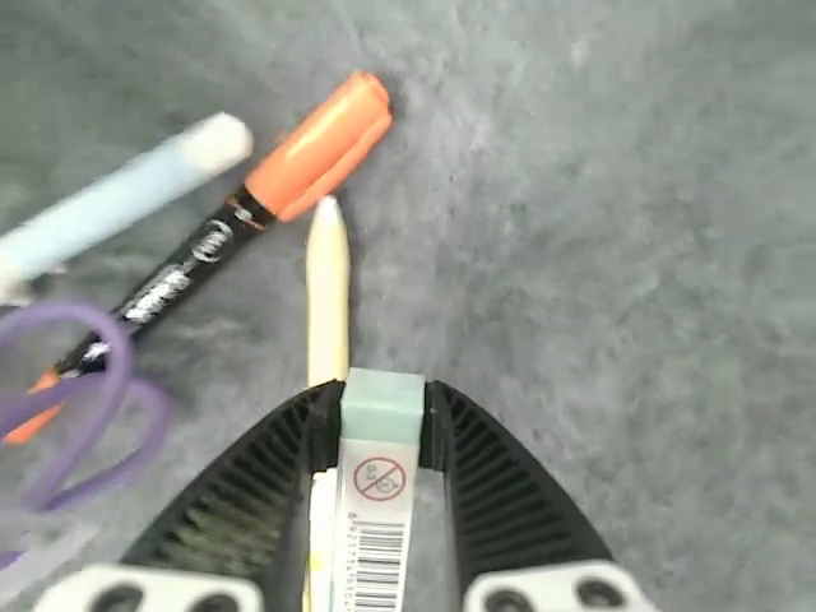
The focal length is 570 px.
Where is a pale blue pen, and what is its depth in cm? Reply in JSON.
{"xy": [123, 205], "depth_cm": 14.3}
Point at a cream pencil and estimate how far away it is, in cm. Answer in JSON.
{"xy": [329, 293], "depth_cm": 15.0}
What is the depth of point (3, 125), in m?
0.146
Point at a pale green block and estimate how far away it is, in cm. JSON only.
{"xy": [380, 415], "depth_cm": 11.9}
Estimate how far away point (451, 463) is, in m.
0.105
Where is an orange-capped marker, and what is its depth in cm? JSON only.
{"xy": [227, 227], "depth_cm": 14.3}
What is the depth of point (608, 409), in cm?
16.7
